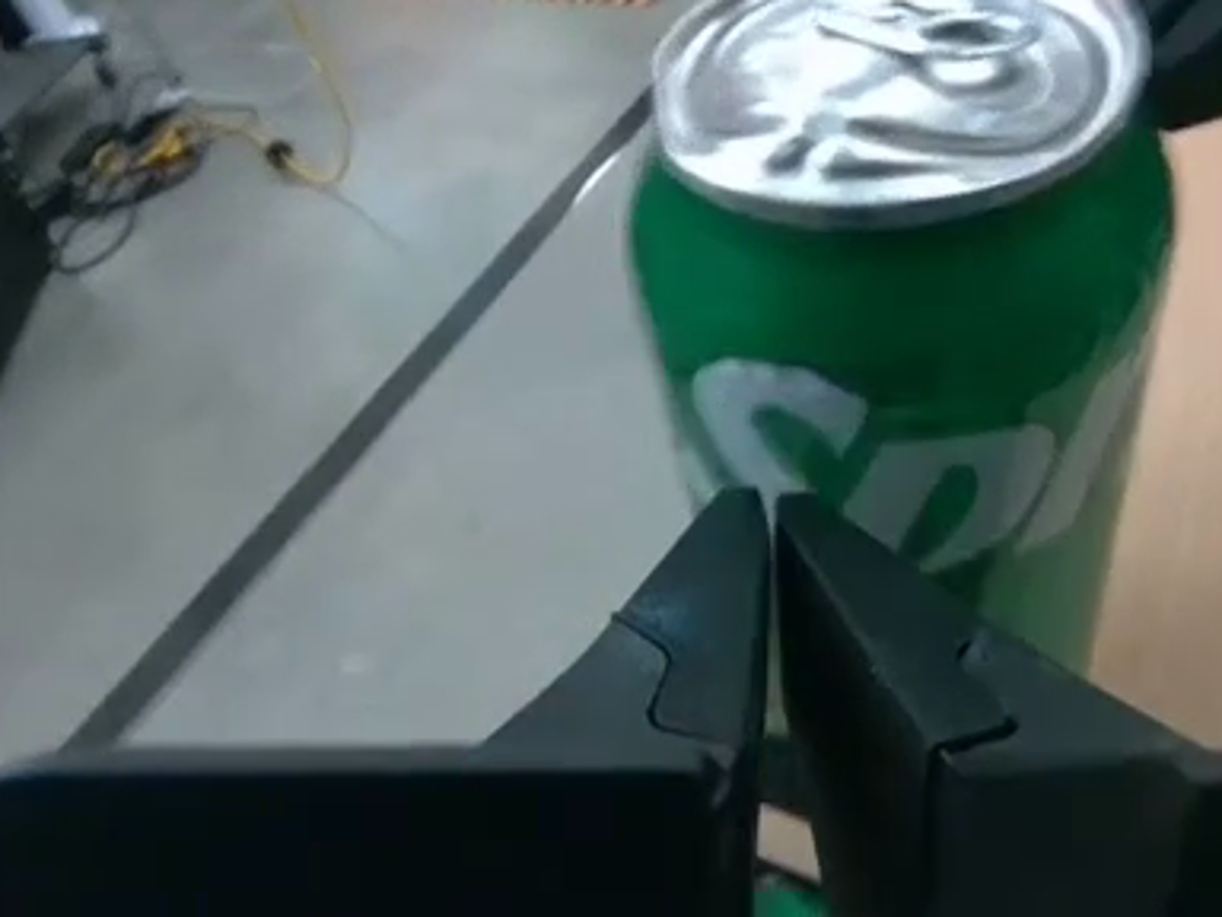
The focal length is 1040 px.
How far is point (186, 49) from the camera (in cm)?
296.3
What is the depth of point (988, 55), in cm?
10.5
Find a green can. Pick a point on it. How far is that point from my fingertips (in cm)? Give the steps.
Where the fingertips would meet: at (770, 533), depth ≈ 11.0 cm
Green can: at (914, 294), depth ≈ 9.8 cm
Ahead = object depth − fingertip depth = 9.8 − 11.0 = -1.2 cm
Right of the fingertips ≈ 1.3 cm
Down from the fingertips ≈ -2.5 cm
Straight-line distance = √(ahead² + right² + down²) = √((-1.2)² + 1.3² + (-2.5)²) = 3.1 cm
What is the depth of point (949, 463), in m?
0.105
